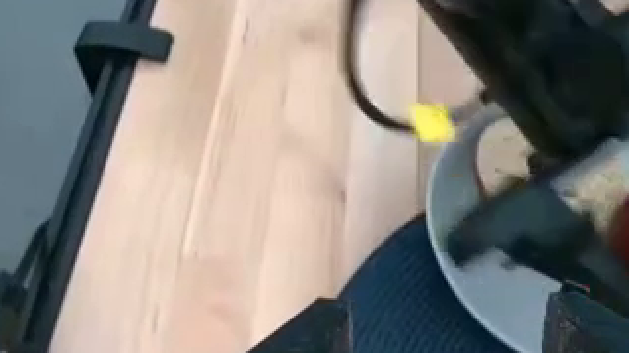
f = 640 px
Q: Is the surface at (499,245) further away from the camera than the surface at (346,186)?
(A) No
(B) Yes
A: A
Q: Please verify whether the lens is less than 0.2 m from the surface at (486,298).
(A) Yes
(B) No
A: B
Q: quick check: the surface at (300,306) or the surface at (133,79) closer to cam?
(A) the surface at (133,79)
(B) the surface at (300,306)
A: B
Q: depth of the surface at (476,24)
(A) 0.270 m
(B) 0.141 m
A: A
Q: How far back from the lens is the surface at (379,144)?
(A) 0.051 m
(B) 0.211 m
(C) 0.104 m
(D) 0.429 m
A: D
Q: Calculate the distance from the surface at (346,186) to the surface at (476,24).
(A) 0.358 m
(B) 0.165 m
(C) 0.775 m
A: B
